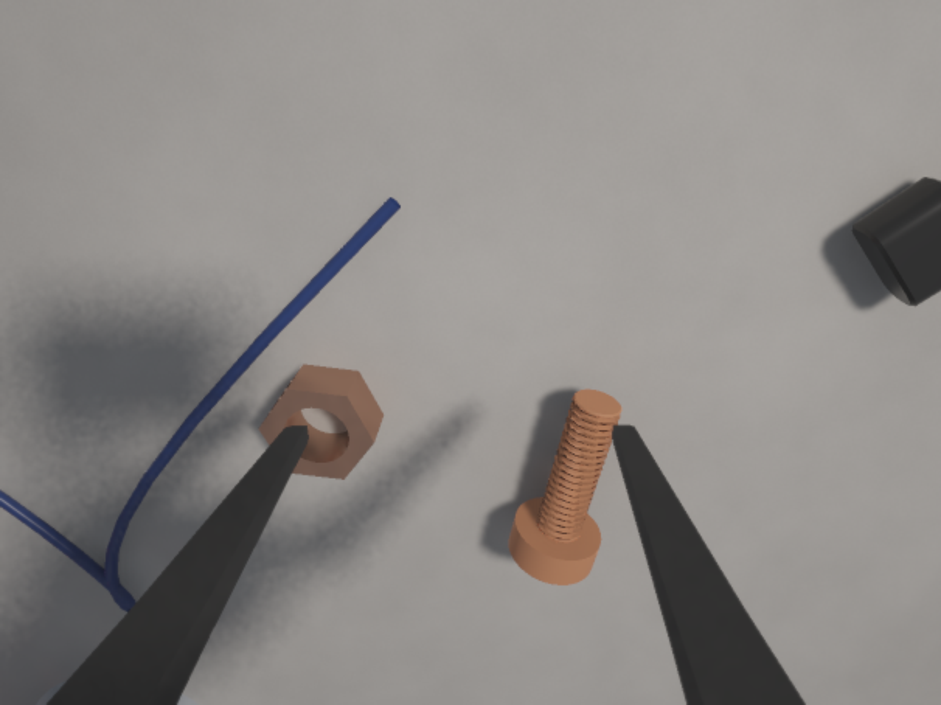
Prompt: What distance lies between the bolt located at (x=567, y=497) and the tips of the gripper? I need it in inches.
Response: 3.0 inches.

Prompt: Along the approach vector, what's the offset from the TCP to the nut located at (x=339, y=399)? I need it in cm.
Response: 5.1 centimetres.

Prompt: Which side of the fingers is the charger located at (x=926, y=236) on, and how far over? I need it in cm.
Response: Right 12.4 centimetres.

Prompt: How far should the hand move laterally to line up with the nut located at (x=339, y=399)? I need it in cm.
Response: Left 4.1 centimetres.

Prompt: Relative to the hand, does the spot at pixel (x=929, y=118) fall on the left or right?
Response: Right.

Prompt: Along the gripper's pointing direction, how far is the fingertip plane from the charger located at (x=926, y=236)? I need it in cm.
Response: 4.8 centimetres.

